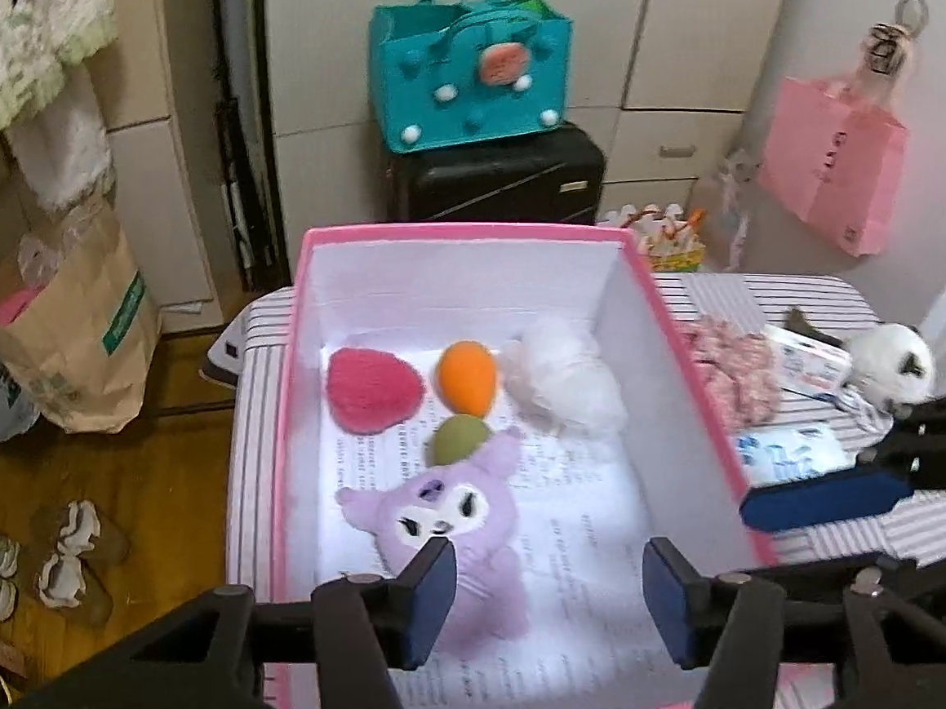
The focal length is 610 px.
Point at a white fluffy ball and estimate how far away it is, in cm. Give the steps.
Location: (570, 387)
Edges: (530, 324), (586, 434)
Span in pixels = sqrt((586 - 530)^2 + (434 - 324)^2) = 123 px
True span: about 7.8 cm
Distance from the camera = focal length * true span / span in pixels = 610 * 7.8 / 123 = 38.7 cm
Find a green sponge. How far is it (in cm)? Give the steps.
Location: (460, 440)
Edges: (428, 463), (480, 418)
Span in pixels = sqrt((480 - 428)^2 + (463 - 418)^2) = 69 px
True span: about 3.9 cm
Distance from the camera = focal length * true span / span in pixels = 610 * 3.9 / 69 = 34.5 cm
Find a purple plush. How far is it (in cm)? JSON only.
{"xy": [448, 510], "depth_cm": 30.7}
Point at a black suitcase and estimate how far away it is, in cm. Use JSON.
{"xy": [497, 175], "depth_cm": 89.5}
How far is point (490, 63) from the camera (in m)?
0.761
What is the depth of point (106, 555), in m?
0.876
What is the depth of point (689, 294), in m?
0.528
